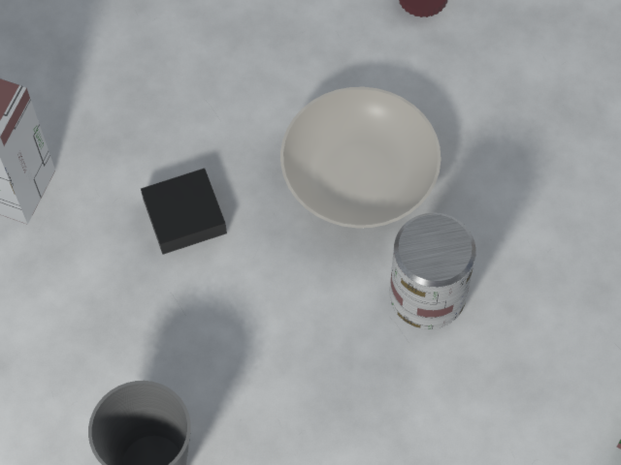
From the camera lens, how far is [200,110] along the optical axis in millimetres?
1541

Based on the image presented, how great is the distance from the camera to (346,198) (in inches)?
58.76

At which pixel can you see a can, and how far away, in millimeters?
(431, 270), 1342 millimeters

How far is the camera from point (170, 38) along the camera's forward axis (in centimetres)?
157.9

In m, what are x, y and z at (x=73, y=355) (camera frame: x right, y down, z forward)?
(-0.225, 0.117, 1.428)

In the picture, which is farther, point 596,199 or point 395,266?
point 596,199

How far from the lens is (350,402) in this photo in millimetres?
1405

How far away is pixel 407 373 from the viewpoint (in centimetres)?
141.7

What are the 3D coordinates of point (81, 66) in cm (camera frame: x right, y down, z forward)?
(-23.9, -17.3, 156.6)

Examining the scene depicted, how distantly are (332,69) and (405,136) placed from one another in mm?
114

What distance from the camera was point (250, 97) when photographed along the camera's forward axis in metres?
1.548

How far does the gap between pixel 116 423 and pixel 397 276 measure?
0.285 metres

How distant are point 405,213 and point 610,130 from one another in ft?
0.797

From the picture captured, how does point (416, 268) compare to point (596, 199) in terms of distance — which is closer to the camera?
point (416, 268)

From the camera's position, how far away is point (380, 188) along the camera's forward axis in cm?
149.7

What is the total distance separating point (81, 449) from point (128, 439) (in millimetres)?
49

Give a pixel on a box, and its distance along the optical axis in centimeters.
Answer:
(183, 211), 146.4 centimeters

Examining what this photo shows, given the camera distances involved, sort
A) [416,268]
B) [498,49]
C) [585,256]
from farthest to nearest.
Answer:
[498,49], [585,256], [416,268]

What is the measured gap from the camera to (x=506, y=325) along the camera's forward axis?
4.714 feet
